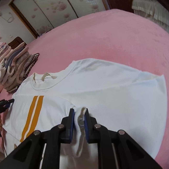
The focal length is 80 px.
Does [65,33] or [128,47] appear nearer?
[128,47]

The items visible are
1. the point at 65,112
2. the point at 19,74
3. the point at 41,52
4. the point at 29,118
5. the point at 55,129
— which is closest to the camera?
the point at 55,129

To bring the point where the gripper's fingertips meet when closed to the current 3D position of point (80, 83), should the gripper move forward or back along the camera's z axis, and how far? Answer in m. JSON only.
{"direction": "forward", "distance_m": 0.043}

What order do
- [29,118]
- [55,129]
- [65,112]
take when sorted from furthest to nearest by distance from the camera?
[29,118] > [65,112] > [55,129]

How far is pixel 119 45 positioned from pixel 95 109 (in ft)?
0.64

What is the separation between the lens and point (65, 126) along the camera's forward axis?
7.4 centimetres

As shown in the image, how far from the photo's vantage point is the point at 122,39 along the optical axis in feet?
0.69

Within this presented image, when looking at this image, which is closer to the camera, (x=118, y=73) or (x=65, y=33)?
(x=118, y=73)

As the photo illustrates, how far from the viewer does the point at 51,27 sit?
1630 millimetres

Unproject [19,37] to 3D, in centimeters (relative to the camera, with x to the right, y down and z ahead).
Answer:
(-162.1, -128.2, 127.2)

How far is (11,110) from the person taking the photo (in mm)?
234

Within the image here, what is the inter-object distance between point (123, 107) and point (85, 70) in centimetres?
11.6

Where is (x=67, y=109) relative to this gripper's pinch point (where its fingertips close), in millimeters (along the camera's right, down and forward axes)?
(-23, 1, 15)

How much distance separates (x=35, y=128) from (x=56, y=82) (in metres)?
0.13

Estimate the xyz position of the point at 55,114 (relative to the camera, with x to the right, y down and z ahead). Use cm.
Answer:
(-5.7, 5.9, 14.4)

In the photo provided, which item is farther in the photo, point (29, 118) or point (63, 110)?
point (29, 118)

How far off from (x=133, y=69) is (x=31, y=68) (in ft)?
1.53

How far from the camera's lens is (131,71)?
0.14 meters

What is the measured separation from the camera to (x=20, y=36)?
4.160ft

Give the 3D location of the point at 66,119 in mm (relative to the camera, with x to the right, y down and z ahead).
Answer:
(-21, 43, 89)

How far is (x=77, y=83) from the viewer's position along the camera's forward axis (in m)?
0.17

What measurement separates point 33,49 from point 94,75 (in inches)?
35.19

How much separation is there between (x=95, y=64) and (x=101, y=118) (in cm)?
11.8

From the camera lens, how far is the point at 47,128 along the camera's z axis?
5.15 inches

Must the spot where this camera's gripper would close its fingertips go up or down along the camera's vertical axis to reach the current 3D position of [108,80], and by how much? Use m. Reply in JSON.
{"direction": "up", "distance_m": 0.053}

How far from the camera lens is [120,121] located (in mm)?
101

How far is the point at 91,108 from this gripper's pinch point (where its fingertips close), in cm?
2.1
